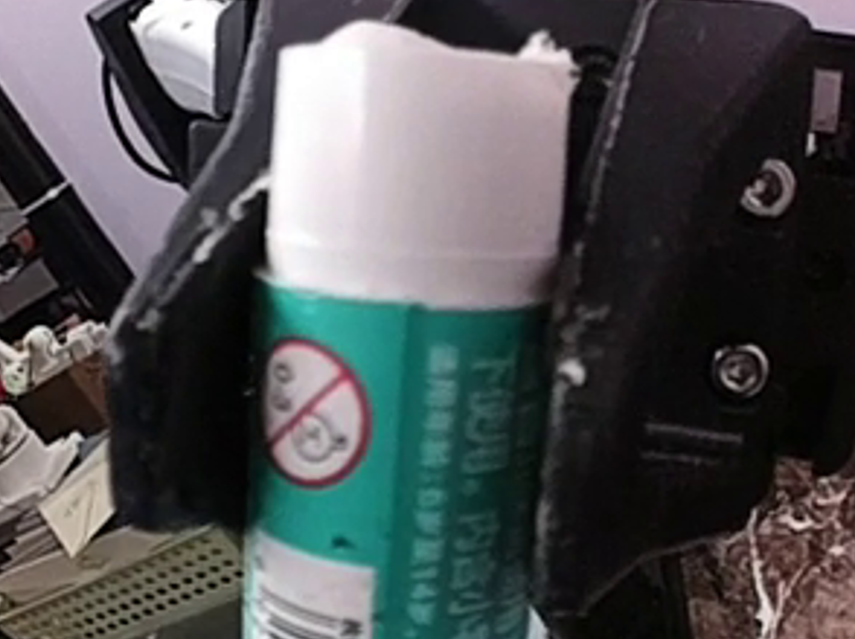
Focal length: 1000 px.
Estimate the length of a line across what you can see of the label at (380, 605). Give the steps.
Physical size ≈ 2.1 cm
Endpoints: (248, 598), (524, 614)
Size in pixels = √((524 − 248)² + (614 − 598)²) = 276 px
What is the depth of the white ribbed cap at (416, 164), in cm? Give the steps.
Physical size ≈ 1.9 cm
Endpoints: (273, 151), (562, 179)
Size in pixels = √((562 − 273)² + (179 − 151)²) = 290 px
Depth = focal length × physical size / size in pixels = 1000 × 1.9 / 290 = 6.6 cm
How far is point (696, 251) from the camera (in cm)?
7.4
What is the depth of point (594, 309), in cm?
6.3
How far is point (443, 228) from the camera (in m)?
0.06
